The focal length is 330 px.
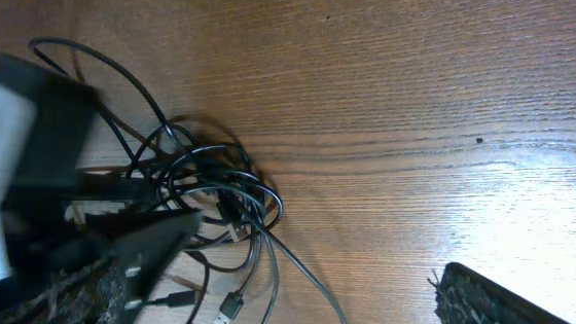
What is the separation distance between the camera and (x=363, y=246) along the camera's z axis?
0.235 metres

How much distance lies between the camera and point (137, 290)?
0.175m

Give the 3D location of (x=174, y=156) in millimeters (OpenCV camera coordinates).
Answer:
(-80, -4, 235)

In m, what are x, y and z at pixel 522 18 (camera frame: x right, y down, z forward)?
(0.113, -0.070, 0.159)

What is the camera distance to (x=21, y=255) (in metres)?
0.125

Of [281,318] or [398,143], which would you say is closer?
[398,143]

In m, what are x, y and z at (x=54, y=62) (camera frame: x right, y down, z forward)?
(-0.164, -0.070, 0.230)

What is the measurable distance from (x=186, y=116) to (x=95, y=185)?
0.070 meters

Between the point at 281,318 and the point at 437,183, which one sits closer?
the point at 437,183

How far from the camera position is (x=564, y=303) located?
0.219m

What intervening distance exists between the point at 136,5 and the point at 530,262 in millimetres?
293

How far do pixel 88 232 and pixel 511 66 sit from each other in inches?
8.49

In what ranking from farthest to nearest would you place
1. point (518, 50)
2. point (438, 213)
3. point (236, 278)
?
point (236, 278)
point (438, 213)
point (518, 50)

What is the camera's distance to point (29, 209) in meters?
0.144

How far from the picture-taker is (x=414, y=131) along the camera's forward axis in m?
0.193

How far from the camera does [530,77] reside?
168 millimetres

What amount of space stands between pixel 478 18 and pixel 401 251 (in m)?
0.150

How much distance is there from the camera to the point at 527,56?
0.540 ft

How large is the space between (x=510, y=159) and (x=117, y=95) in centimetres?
25.1

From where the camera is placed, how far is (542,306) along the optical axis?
223mm

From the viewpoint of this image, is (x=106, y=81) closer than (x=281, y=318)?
Yes

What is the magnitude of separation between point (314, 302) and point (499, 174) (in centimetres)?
16.5

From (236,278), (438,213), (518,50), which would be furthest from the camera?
(236,278)
